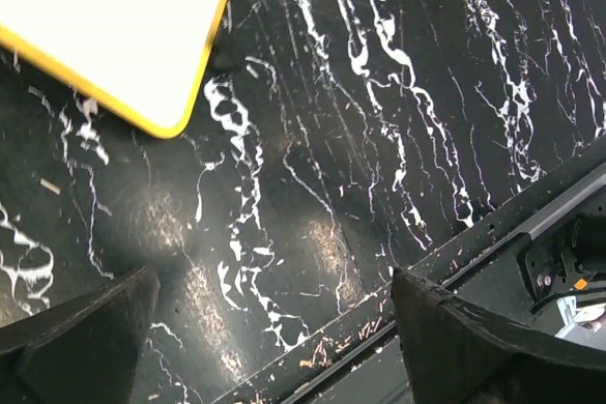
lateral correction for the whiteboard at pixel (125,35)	left
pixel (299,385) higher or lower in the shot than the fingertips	lower
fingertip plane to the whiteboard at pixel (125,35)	5 in
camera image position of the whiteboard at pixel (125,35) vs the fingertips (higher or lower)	higher
